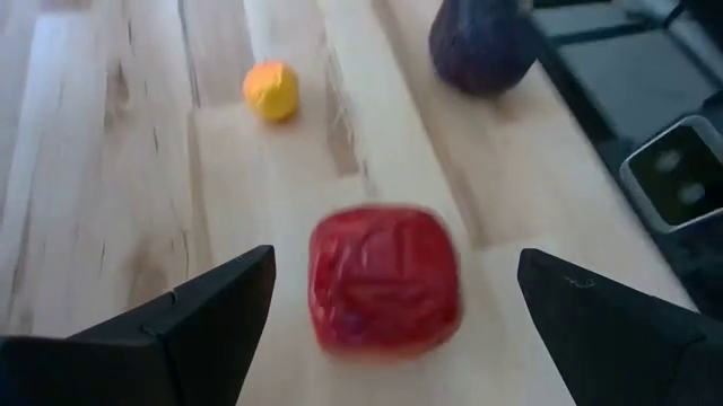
**Give the position of the apple in the camera frame (x right, y down, z forward), in inches.**
(0.3, 1.0, 4.8)

